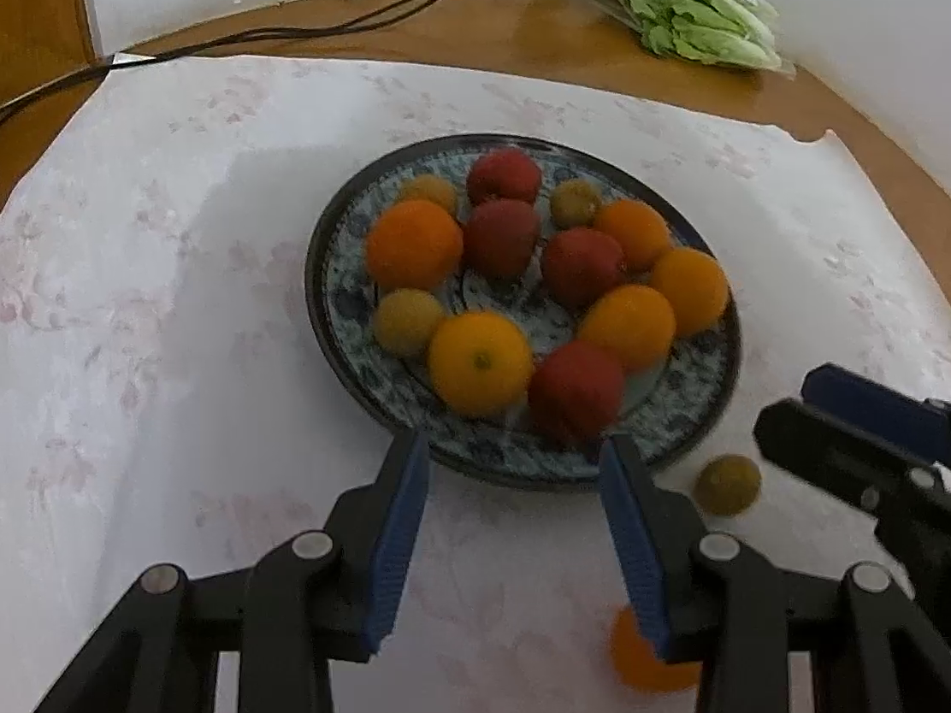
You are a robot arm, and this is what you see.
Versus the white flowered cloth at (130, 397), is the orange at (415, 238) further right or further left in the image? right
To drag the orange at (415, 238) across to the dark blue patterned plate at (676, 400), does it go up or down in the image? down
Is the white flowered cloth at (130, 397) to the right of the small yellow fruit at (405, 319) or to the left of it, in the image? left
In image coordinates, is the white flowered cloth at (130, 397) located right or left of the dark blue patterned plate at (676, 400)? left
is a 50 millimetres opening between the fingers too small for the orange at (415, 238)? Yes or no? no
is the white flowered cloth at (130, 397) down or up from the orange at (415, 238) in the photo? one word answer down
